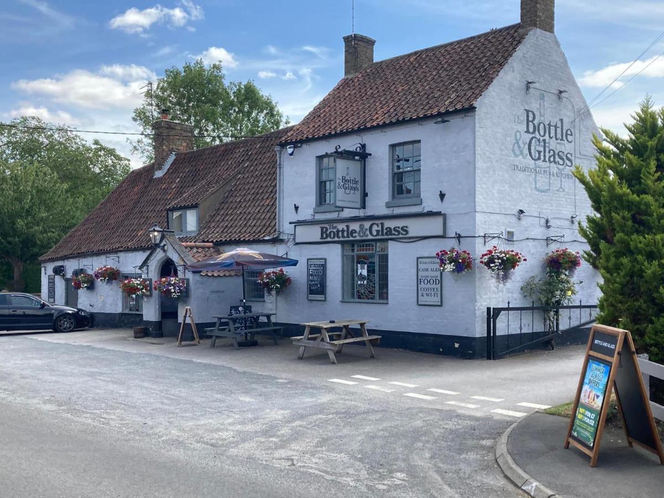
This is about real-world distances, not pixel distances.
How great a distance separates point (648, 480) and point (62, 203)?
136 ft

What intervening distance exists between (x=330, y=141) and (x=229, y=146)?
9748mm

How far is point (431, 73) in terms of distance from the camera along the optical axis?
19.6m

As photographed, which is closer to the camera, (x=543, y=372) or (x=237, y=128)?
(x=543, y=372)

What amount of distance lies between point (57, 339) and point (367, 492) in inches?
725

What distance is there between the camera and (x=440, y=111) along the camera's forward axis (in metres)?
17.0

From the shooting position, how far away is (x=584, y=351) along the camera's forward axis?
17594 millimetres

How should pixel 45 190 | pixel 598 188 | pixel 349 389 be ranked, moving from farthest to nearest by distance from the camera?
pixel 45 190 > pixel 349 389 > pixel 598 188

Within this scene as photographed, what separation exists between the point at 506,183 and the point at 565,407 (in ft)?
28.1

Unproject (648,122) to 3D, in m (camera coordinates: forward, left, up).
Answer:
(8.84, -4.04, 1.62)

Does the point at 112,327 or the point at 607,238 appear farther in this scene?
the point at 112,327

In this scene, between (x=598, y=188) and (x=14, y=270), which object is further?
(x=14, y=270)

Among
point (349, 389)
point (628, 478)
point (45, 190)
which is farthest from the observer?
point (45, 190)

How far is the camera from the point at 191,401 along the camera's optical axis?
36.6 ft

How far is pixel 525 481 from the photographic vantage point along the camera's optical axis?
669 centimetres

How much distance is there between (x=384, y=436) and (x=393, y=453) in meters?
0.81

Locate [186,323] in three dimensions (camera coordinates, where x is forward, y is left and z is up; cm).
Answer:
(2088, 439, -224)

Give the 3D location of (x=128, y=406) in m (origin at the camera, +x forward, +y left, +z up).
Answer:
(10.66, 3.13, -2.43)

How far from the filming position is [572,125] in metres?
19.4

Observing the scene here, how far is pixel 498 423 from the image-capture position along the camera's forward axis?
9508mm

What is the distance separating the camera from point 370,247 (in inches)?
744

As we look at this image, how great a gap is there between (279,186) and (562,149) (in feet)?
27.4

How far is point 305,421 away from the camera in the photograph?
381 inches
